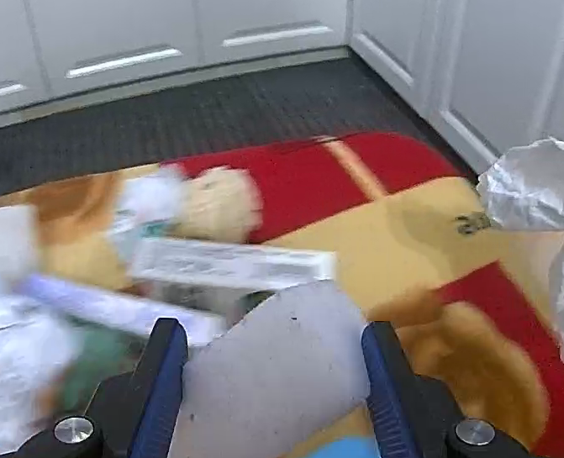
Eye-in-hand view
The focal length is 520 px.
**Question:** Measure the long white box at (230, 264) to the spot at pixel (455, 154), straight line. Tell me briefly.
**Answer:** Just about 1.06 m.

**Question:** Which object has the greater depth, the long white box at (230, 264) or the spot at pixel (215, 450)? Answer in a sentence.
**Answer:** The long white box at (230, 264) is the more distant one.

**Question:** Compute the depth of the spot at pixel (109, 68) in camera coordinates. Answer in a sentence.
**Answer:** It's 1.35 m away.

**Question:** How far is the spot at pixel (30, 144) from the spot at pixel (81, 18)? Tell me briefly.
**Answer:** Roughly 0.37 m in a straight line.

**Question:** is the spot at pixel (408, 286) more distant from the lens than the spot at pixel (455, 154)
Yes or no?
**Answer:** no

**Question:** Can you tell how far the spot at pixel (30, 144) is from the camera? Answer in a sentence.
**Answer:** I'd say 1.28 m.

